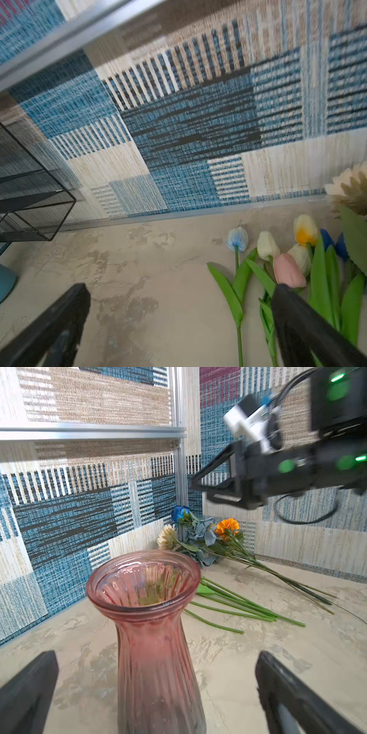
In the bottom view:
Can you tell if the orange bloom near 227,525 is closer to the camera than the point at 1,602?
no
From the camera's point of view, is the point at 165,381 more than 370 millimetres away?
yes
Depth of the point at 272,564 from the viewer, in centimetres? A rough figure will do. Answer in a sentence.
The point at 272,564 has a depth from the camera of 66 centimetres.
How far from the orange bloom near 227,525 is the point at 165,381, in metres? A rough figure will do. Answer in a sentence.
The distance of the point at 165,381 from the orange bloom near 227,525 is about 0.48 metres.
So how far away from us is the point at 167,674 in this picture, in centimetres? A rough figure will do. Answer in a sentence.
In camera coordinates, the point at 167,674 has a depth of 19 centimetres.
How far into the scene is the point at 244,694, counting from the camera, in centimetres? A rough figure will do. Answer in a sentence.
Measured from the camera, the point at 244,694 is 31 centimetres away.
